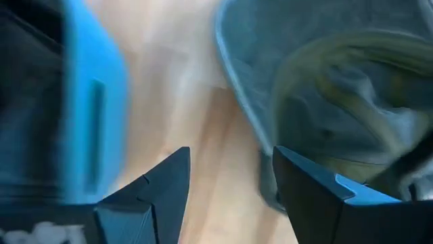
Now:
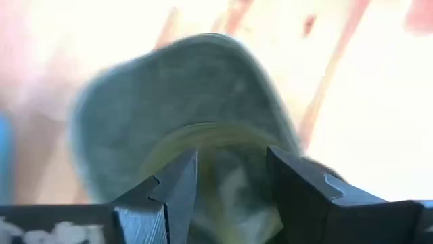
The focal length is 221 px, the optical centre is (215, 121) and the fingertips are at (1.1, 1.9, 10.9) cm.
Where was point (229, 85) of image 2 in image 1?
out of view
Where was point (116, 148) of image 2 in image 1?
[251, 66]
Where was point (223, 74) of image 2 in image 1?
out of view
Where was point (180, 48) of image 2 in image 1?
out of view
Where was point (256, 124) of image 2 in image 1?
[387, 22]
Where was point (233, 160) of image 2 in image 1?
[358, 73]
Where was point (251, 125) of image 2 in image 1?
[378, 27]
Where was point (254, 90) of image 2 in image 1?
out of view
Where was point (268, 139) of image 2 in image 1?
[403, 36]
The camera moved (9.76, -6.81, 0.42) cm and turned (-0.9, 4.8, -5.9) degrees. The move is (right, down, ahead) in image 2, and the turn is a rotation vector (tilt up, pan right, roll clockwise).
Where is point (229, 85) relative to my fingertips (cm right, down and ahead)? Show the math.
Match in image 1: out of view, so can't triangulate
Estimated depth ~ 18.1 cm
Right of the camera = (x - centre x) * depth / focal length = (229 - 215) * 18.1 / 221 = 1.1 cm
Down from the camera = (y - centre y) * depth / focal length = (85 - 121) * 18.1 / 221 = -2.9 cm
From the fingertips = (right, down, depth) - fingertips = (1.1, -2.9, 18.1) - (1.1, 1.9, 10.9) = (0.0, -4.8, 7.2) cm
Between the fingers? no
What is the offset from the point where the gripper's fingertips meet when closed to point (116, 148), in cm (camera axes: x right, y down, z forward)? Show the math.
Match in image 1: (251, 66)
Lens distortion: small
Corrected for the turn = (251, 66) rotated by (0.9, -4.8, 5.9) degrees = (238, 66)
Shift in x = 238 - 116 = 122 px
Pixels from centre = 238 - 215 = 23 px
Depth = (focal length * move right - pixels from centre * move ahead) / shift = (221 * 9.76 - 23 * 0.42) / 122 = (2156.96 - 9.66) / 122 = 2147.3 / 122 = 17.6 cm
Right of the camera = (x - centre x) * depth / focal length = (116 - 215) * 17.6 / 221 = -7.9 cm
Down from the camera = (y - centre y) * depth / focal length = (148 - 121) * 17.6 / 221 = 2.2 cm
From the fingertips = (right, down, depth) - fingertips = (-7.9, 2.2, 17.6) - (1.1, 1.9, 10.9) = (-9.0, 0.3, 6.7) cm
Between the fingers? no
